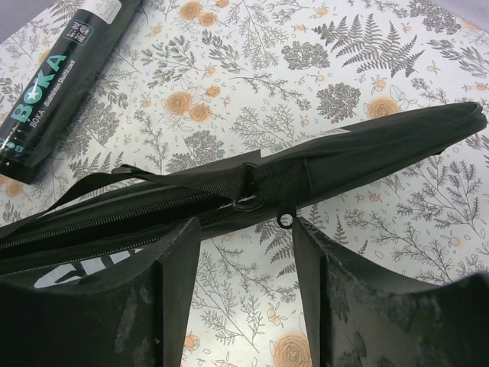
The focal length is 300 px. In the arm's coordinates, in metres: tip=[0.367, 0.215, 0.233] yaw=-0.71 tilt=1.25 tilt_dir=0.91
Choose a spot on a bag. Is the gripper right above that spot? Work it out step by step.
Bag: pixel (234, 193)
Where the gripper would land: (276, 270)
Error right in the image ≈ -0.004 m
Error up in the image ≈ 0.015 m
Image right, in the arm's axes = (cos(yaw), sin(yaw)) = (cos(-0.71), sin(-0.71)) = (0.758, -0.652)
Image up, in the arm's axes = (-sin(yaw), cos(yaw)) = (0.652, 0.758)
Move = error right × image right + error up × image up = -0.004 × (0.758, -0.652) + 0.015 × (0.652, 0.758) = (0.007, 0.014) m
Target = tip + move = (0.367, 0.215) + (0.007, 0.014) = (0.374, 0.229) m
Distance to move = √(0.007² + 0.014²) = 0.016 m
Lined up (within 0.02 m)? 0.016 < 0.02, so yes
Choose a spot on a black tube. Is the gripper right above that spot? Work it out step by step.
Black tube: pixel (51, 99)
Where the gripper would land: (276, 270)
Error right in the image ≈ -0.306 m
Error up in the image ≈ 0.237 m
Image right, in the arm's axes = (cos(yaw), sin(yaw)) = (cos(-0.71), sin(-0.71)) = (0.758, -0.652)
Image up, in the arm's axes = (-sin(yaw), cos(yaw)) = (0.652, 0.758)
Move = error right × image right + error up × image up = -0.306 × (0.758, -0.652) + 0.237 × (0.652, 0.758) = (-0.077, 0.379) m
Target = tip + move = (0.367, 0.215) + (-0.077, 0.379) = (0.290, 0.594) m
Distance to move = √((-0.077)² + 0.379²) = 0.387 m
Lined up (within 0.02 m)? 0.387 ≥ 0.02, so no
